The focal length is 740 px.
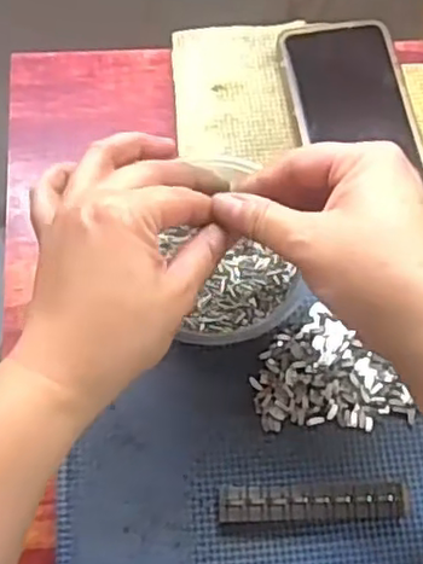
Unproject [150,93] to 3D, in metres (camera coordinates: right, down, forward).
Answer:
(-0.042, -0.129, 0.527)

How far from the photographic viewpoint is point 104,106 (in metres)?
0.525

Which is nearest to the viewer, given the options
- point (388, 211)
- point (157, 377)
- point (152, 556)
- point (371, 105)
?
point (388, 211)

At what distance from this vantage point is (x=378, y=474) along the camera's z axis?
0.405 metres

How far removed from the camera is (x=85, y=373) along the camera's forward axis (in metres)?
0.307

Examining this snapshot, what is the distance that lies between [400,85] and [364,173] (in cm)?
21.5

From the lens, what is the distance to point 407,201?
311 millimetres

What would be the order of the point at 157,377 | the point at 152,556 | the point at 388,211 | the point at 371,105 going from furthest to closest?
the point at 371,105 > the point at 157,377 > the point at 152,556 > the point at 388,211

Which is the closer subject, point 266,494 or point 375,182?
point 375,182

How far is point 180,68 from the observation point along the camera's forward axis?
0.530 metres

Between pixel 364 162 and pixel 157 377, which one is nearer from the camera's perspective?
pixel 364 162

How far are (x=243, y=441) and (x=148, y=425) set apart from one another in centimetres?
5.5

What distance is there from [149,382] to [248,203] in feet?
0.430

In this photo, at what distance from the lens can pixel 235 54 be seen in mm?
534

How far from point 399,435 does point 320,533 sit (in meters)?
0.072

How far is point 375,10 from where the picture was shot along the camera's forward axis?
69.5 centimetres

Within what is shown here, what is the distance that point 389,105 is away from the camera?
50.0 cm

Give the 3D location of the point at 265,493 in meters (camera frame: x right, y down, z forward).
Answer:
(0.029, 0.115, 0.391)

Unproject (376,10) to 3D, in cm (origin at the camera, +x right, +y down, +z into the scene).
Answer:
(14.9, -24.2, 69.5)

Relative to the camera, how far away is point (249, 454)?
16.10 inches

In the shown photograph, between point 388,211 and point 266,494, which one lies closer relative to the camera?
point 388,211

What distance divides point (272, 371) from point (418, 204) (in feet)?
0.495

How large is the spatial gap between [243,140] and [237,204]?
0.160 m
